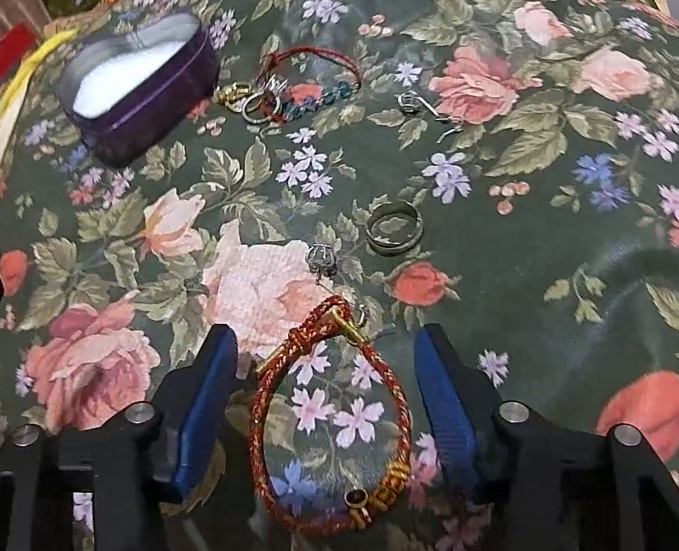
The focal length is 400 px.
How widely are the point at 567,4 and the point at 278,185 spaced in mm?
211

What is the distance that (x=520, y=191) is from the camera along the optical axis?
130 millimetres

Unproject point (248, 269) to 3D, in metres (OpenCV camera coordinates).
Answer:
(-0.034, -0.002, 0.150)

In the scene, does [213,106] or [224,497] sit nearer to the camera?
[224,497]

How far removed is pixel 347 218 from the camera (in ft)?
0.521

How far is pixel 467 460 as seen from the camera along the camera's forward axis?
0.071m

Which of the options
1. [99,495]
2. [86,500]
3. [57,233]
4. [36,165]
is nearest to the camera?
[99,495]

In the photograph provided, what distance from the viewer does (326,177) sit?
168 millimetres

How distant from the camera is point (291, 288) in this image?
0.146 metres

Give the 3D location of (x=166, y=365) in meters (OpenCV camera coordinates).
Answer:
(-0.061, 0.033, 0.133)

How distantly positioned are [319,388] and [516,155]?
111 millimetres

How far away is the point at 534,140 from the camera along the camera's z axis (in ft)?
0.456

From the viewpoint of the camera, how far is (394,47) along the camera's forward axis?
7.57 inches

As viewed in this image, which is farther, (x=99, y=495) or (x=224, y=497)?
(x=224, y=497)

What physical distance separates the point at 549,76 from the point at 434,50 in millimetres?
64

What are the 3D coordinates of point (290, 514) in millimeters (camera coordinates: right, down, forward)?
(-13, 68, 99)

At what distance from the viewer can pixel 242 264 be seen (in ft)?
0.495

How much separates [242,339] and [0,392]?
4.76 inches

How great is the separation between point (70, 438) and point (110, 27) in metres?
0.350

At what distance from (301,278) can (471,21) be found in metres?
0.173

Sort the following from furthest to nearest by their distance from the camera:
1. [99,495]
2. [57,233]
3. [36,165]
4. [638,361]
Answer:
[36,165]
[57,233]
[638,361]
[99,495]

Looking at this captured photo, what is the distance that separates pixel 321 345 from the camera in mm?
132

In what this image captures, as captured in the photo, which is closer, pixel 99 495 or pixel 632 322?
pixel 99 495
